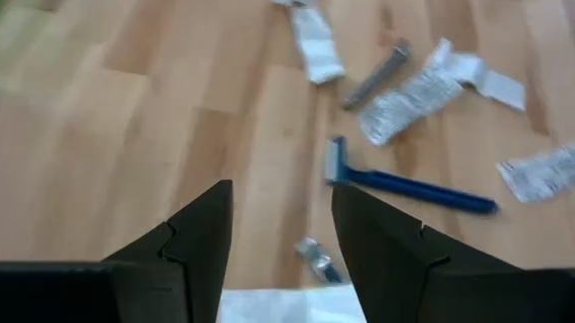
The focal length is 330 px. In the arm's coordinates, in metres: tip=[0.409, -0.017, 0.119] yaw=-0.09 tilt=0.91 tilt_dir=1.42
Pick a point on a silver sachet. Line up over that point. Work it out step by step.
Silver sachet: at (422, 92)
Spot straight below the gripper: (257, 264)
Offset right in the picture: about 0.126 m
Offset up in the picture: about 0.126 m
Picture right, in the arm's axes = (cos(yaw), sin(yaw)) = (cos(-0.09), sin(-0.09)) = (0.996, -0.090)
Picture up, in the arm's axes = (-sin(yaw), cos(yaw)) = (0.090, 0.996)
Move = offset right * picture right + offset up * picture up = 0.126 * (0.996, -0.090) + 0.126 * (0.090, 0.996) = (0.137, 0.114) m
New position = tip + move = (0.409, -0.017) + (0.137, 0.114) = (0.546, 0.097) m
Distance to move = sqrt(0.137^2 + 0.114^2) = 0.178 m
Lined up to begin with (within 0.02 m)? 0.178 >= 0.02, so no
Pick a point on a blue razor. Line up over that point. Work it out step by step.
Blue razor: at (404, 184)
Spot straight below the gripper: (257, 264)
Offset right in the picture: about 0.095 m
Offset up in the picture: about 0.050 m
Picture right, in the arm's axes = (cos(yaw), sin(yaw)) = (cos(-0.09), sin(-0.09)) = (0.996, -0.090)
Picture up, in the arm's axes = (-sin(yaw), cos(yaw)) = (0.090, 0.996)
Move = offset right * picture right + offset up * picture up = 0.095 * (0.996, -0.090) + 0.050 * (0.090, 0.996) = (0.099, 0.041) m
New position = tip + move = (0.409, -0.017) + (0.099, 0.041) = (0.508, 0.024) m
Distance to move = sqrt(0.099^2 + 0.041^2) = 0.107 m
Lined up to begin with (within 0.02 m)? 0.107 >= 0.02, so no
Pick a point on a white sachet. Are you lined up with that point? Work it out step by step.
White sachet: at (316, 43)
Spot straight below the gripper: (257, 264)
Offset right in the picture: about 0.047 m
Offset up in the picture: about 0.171 m
Picture right, in the arm's axes = (cos(yaw), sin(yaw)) = (cos(-0.09), sin(-0.09)) = (0.996, -0.090)
Picture up, in the arm's axes = (-sin(yaw), cos(yaw)) = (0.090, 0.996)
Move = offset right * picture right + offset up * picture up = 0.047 * (0.996, -0.090) + 0.171 * (0.090, 0.996) = (0.062, 0.166) m
New position = tip + move = (0.409, -0.017) + (0.062, 0.166) = (0.471, 0.149) m
Distance to move = sqrt(0.062^2 + 0.166^2) = 0.177 m
Lined up (within 0.02 m)? 0.177 >= 0.02, so no
